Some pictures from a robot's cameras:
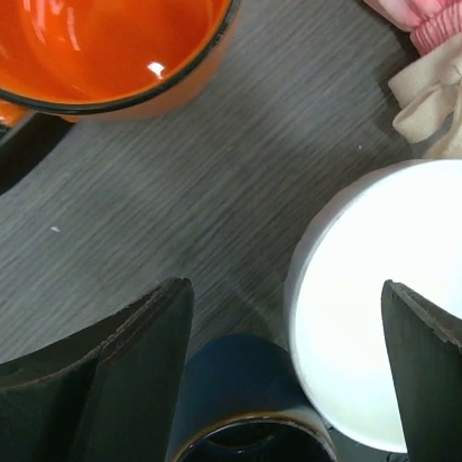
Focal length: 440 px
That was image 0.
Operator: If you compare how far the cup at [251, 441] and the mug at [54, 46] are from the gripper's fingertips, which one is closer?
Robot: the cup
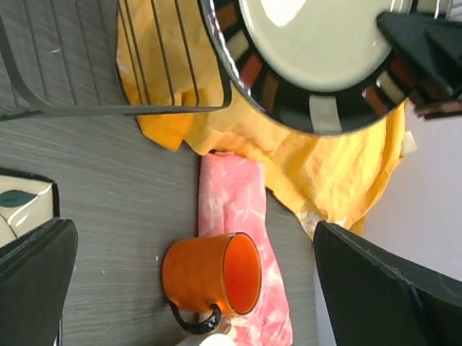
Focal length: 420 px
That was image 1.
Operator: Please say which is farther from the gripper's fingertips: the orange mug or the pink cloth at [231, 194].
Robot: the pink cloth
